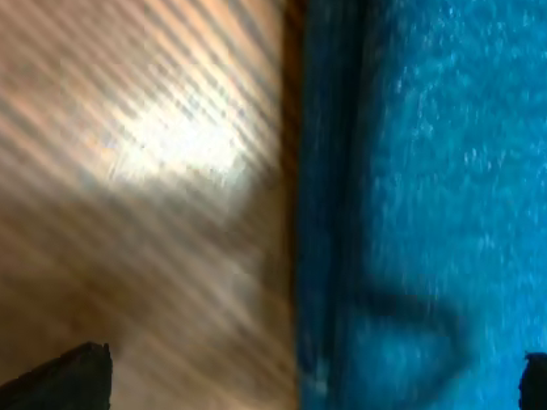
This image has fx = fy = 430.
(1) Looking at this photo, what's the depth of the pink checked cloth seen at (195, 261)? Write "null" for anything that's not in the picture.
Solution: null
